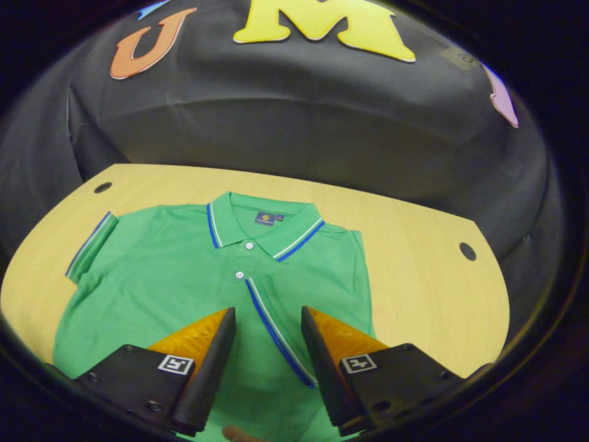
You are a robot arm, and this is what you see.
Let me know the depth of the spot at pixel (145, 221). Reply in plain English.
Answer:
Measured from the camera, the spot at pixel (145, 221) is 0.246 m away.
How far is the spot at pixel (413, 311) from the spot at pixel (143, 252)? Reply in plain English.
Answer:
The straight-line distance between the spot at pixel (413, 311) and the spot at pixel (143, 252) is 0.363 m.
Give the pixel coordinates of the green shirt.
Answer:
(167, 289)
